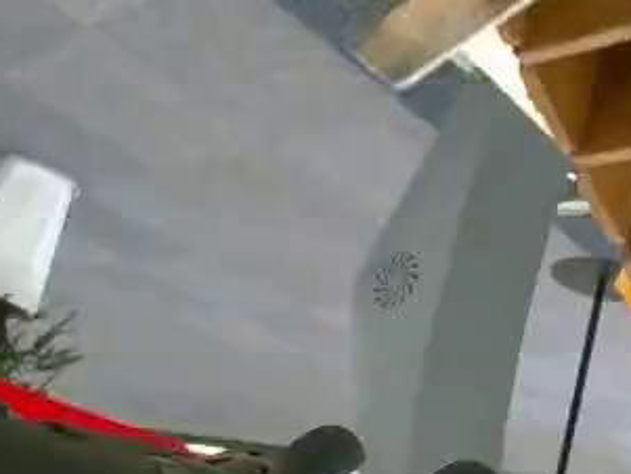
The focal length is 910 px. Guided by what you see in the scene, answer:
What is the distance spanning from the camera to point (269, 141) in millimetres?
2274

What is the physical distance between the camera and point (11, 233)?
2.82 m

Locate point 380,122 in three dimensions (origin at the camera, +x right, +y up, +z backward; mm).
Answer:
(150, 249, -2013)

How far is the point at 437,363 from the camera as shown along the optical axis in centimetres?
124.8

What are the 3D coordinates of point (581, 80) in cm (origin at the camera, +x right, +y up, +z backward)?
(5.6, 3.3, -18.6)

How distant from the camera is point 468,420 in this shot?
1.27 meters

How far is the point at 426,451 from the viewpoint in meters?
1.21

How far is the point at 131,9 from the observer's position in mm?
1899

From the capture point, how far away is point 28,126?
263.5 cm

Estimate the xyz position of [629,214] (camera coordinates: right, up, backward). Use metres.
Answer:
(0.071, 0.005, -0.198)

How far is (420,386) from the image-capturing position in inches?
47.82

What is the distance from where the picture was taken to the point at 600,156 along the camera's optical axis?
18.2 cm
